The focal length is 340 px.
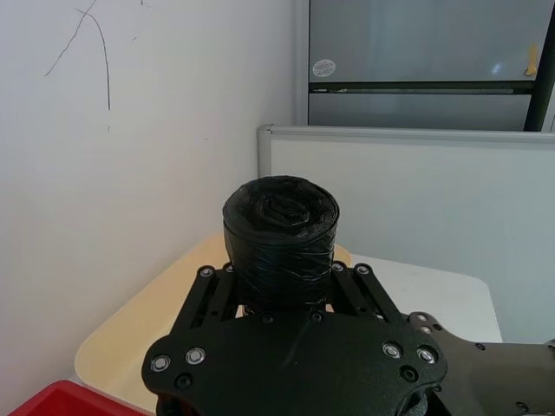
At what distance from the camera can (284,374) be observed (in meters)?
0.114

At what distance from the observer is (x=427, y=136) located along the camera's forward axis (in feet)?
2.331

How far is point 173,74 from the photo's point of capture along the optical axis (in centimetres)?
52.4

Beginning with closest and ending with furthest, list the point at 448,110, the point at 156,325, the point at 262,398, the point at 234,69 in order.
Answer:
the point at 262,398 → the point at 156,325 → the point at 234,69 → the point at 448,110

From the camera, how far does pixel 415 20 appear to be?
839 mm

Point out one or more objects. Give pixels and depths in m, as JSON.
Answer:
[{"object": "garbage bag", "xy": [280, 234], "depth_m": 0.134}]

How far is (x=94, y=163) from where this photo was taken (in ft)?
1.388

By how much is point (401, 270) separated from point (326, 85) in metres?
0.558

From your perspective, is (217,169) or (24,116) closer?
(24,116)

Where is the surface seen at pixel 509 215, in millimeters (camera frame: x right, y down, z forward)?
(492, 12, 715)

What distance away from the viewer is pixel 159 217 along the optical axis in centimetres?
56.0

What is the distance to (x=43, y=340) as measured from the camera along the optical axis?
0.398m

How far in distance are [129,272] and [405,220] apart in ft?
1.956

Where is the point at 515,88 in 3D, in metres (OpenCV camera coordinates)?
(0.589, -0.298, 0.832)

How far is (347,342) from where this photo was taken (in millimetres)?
125

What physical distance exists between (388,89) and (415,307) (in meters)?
0.598

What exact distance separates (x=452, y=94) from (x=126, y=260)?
0.851m

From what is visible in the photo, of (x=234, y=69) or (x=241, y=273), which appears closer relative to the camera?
(x=241, y=273)
